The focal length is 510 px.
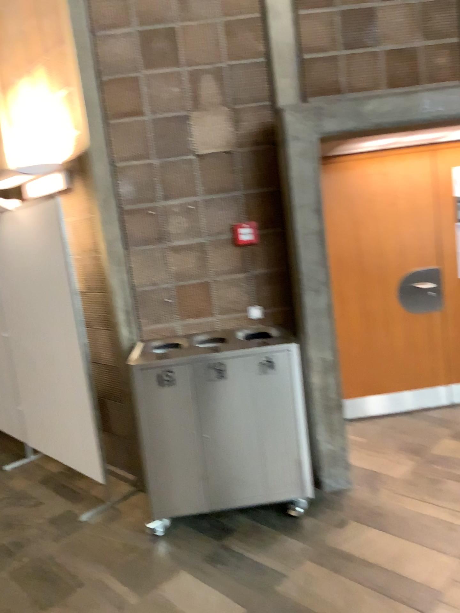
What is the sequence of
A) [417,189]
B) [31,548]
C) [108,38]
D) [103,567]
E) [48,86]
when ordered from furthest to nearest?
[417,189] > [48,86] > [108,38] > [31,548] > [103,567]

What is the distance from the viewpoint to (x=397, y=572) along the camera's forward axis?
2.27m

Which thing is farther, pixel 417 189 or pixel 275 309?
pixel 417 189

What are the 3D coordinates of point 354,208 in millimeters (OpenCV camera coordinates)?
(976, -710, 3928)

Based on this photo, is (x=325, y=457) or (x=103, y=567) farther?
(x=325, y=457)

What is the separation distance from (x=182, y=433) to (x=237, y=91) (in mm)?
2048

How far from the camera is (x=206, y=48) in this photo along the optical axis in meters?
3.03

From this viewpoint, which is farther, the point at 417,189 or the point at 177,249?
the point at 417,189

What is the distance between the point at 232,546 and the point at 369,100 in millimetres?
2508

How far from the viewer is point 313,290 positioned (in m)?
2.92

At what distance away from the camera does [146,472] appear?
2.73 meters

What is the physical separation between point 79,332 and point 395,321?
8.03 ft

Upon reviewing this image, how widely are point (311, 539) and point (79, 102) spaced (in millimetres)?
2746

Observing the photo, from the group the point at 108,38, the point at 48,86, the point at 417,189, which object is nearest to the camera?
the point at 108,38

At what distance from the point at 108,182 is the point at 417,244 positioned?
7.94 feet

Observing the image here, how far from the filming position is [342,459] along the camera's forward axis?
3.11 meters

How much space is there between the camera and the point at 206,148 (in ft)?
10.2

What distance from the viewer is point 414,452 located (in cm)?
333

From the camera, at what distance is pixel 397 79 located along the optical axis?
10.3 feet

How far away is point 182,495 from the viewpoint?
9.13 feet

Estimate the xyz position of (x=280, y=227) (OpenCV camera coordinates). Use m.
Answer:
(0.33, -0.46, 3.20)

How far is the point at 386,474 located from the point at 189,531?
1.24m

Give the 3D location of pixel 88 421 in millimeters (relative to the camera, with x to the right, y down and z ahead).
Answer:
(-894, 776, 3225)
